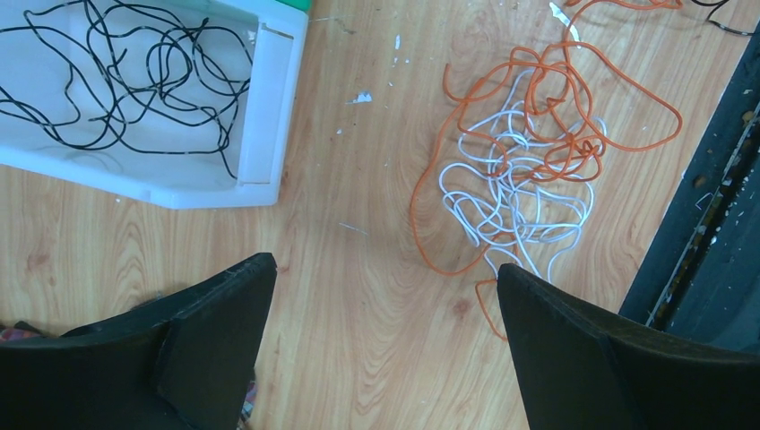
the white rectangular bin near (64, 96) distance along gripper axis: 6 in
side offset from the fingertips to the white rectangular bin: left: 9 in
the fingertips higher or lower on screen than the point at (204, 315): higher
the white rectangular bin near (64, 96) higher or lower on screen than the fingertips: higher
